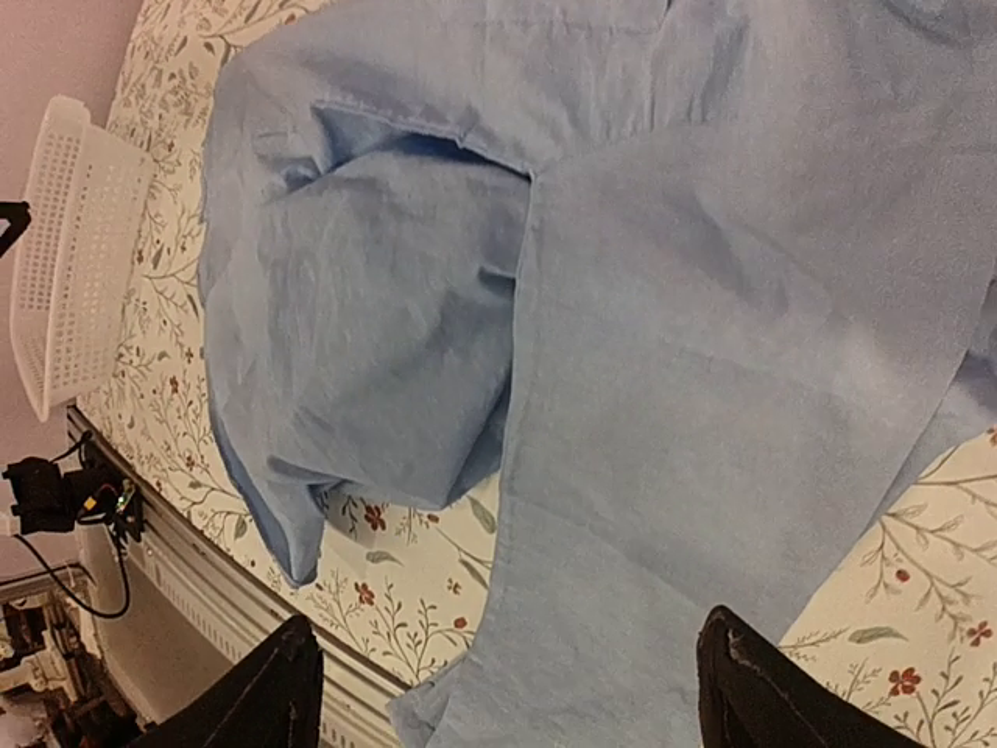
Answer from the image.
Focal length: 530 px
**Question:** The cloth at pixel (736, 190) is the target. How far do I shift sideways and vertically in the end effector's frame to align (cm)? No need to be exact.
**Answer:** 9 centimetres to the right, 7 centimetres up

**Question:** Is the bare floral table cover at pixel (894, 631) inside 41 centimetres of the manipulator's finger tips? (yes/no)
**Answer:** yes

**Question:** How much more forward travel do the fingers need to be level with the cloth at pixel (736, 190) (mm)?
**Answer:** approximately 141 millimetres

